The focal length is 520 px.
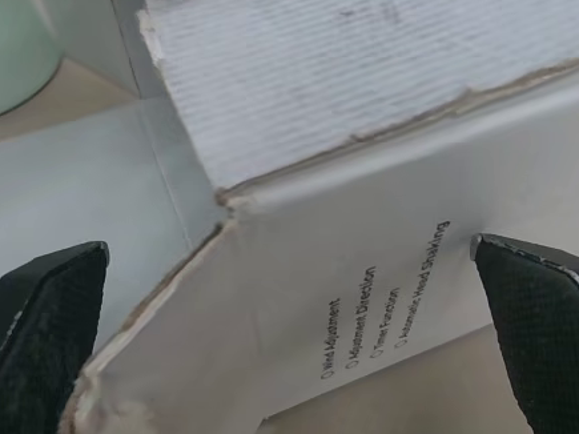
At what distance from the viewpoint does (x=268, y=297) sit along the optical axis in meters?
0.089

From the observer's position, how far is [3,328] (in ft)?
0.202

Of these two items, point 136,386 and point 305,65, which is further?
point 305,65

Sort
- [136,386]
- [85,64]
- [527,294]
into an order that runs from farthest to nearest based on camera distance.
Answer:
1. [85,64]
2. [527,294]
3. [136,386]

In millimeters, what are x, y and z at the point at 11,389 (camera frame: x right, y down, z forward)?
(-33, 20, 58)

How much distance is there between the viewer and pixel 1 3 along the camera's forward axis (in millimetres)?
202

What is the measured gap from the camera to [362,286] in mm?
101

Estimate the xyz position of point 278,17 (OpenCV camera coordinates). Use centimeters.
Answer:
(-0.2, -3.8, 10.0)

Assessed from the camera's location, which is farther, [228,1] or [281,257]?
[228,1]

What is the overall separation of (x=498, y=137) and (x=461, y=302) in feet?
0.172

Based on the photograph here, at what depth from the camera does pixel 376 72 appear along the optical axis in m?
0.089

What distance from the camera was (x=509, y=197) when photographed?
0.318 ft

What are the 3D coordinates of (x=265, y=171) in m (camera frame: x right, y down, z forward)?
(-0.004, -0.007, 0.075)

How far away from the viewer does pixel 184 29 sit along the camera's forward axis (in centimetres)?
9.8

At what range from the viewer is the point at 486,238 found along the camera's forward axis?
0.097 metres

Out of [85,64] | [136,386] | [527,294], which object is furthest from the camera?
[85,64]

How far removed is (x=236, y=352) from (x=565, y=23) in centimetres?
8.3

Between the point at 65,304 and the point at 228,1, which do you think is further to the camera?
the point at 228,1

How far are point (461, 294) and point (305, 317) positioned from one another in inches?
1.62

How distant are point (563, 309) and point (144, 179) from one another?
158mm

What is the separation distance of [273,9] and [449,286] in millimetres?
69

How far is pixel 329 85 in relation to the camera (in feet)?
0.285
